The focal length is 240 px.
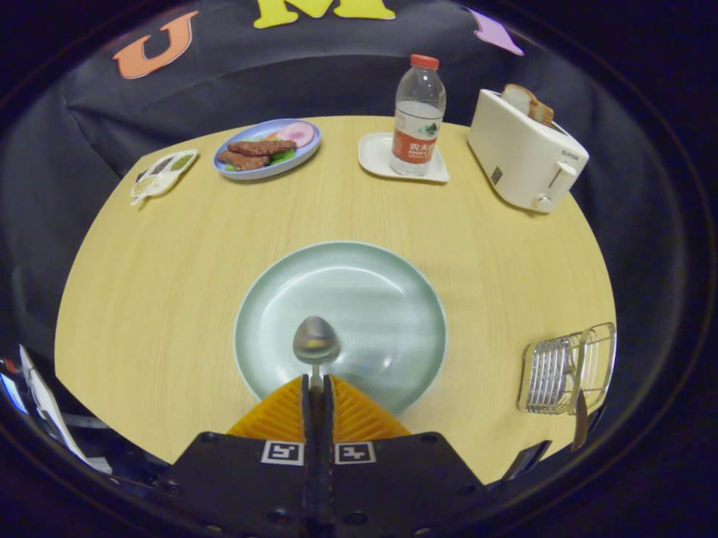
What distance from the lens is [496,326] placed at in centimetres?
24.0

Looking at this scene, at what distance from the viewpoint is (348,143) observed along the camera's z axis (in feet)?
1.31

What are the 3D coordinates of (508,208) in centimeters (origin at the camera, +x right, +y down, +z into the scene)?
(25.5, -11.5, 33.1)

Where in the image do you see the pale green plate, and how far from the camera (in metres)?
(391, 298), 0.249 metres

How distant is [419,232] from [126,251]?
19.46 inches

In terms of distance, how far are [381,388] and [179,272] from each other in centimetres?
30.4

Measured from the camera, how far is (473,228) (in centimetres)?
30.7

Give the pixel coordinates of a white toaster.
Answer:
(526,154)

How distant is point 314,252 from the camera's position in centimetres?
25.4

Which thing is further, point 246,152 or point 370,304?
point 246,152

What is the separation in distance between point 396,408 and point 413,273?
0.15 m

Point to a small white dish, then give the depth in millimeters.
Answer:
(163,174), 348 millimeters

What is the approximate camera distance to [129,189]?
1.212 feet

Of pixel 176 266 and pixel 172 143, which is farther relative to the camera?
pixel 172 143

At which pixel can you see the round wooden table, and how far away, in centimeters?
(151, 298), 24.4 centimeters

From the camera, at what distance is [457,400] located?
0.659ft

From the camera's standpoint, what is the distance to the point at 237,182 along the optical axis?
0.35 meters

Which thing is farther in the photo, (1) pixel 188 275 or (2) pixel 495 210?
(2) pixel 495 210

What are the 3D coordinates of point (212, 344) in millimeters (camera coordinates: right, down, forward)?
(-164, 100, 224)

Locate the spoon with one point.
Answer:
(316, 344)

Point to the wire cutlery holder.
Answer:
[566, 370]

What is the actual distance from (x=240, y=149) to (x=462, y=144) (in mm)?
442

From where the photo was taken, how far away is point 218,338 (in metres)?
0.23
